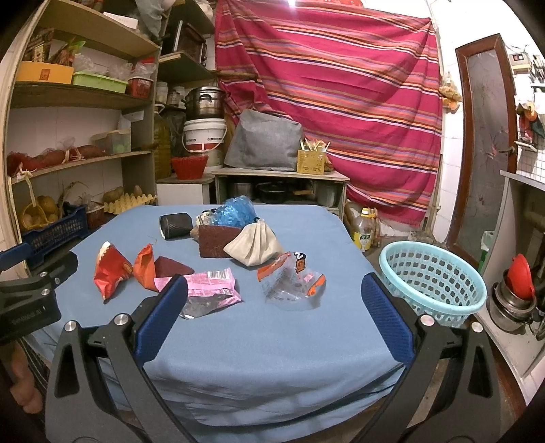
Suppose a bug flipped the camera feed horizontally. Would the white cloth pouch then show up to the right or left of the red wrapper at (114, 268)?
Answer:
left
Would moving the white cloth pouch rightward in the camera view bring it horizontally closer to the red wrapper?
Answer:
no
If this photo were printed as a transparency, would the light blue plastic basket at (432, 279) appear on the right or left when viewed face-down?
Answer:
left
